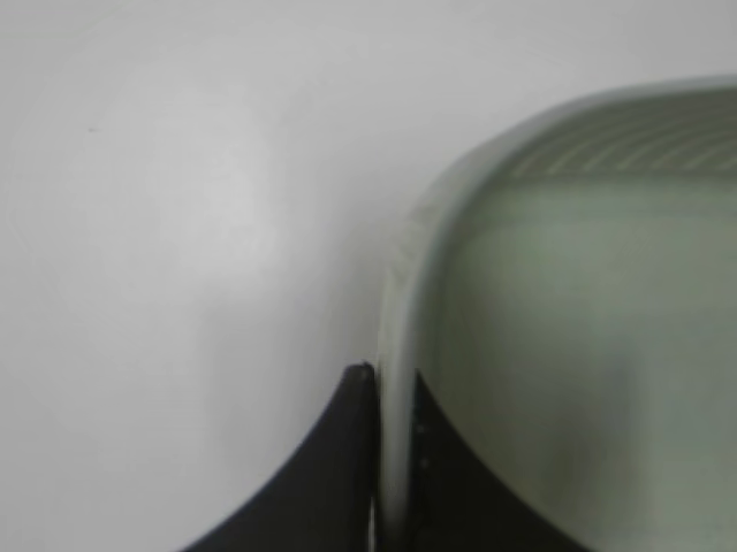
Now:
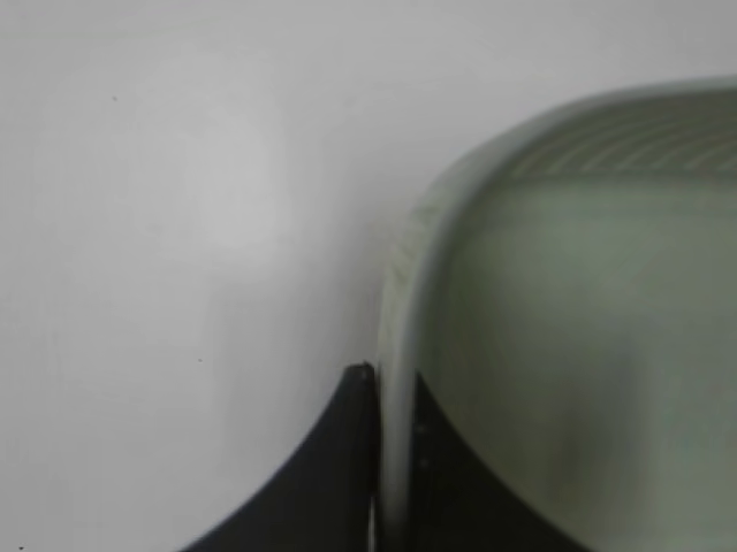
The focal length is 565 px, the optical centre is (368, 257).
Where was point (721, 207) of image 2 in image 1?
[725, 242]
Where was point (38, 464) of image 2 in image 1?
[19, 507]
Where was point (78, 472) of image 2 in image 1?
[60, 516]
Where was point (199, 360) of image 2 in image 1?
[187, 398]
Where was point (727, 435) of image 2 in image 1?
[734, 478]
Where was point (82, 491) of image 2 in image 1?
[64, 536]
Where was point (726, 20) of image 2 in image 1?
[724, 48]
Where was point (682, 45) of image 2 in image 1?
[680, 74]
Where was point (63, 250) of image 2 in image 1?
[47, 285]
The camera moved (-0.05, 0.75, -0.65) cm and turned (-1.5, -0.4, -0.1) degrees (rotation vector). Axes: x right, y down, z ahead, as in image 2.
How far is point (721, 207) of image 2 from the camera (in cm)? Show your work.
Same point in image 1: (725, 242)
Lens distortion: small
Corrected for the turn = (725, 242) rotated by (1.5, 0.4, 0.1) degrees = (731, 228)
Parallax in y = 228 - 207 = 21 px
Pixels from centre = 228 - 257 = -29 px
Depth = (focal length * move down - pixels from centre * move ahead) / parallax = (565 * 0.75 - (-29) * (-0.65)) / 21 = (423.75 - 18.85) / 21 = 404.9 / 21 = 19.3 cm
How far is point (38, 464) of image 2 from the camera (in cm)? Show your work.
Same point in image 1: (19, 507)
Lens distortion: small
Corrected for the turn = (19, 507) rotated by (1.5, 0.4, 0.1) degrees = (28, 488)
Parallax in y = 488 - 464 = 24 px
Pixels from centre = 488 - 257 = 231 px
Depth = (focal length * move down - pixels from centre * move ahead) / parallax = (565 * 0.75 - 231 * (-0.65)) / 24 = (423.75 - (-150.15)) / 24 = 573.9 / 24 = 23.9 cm
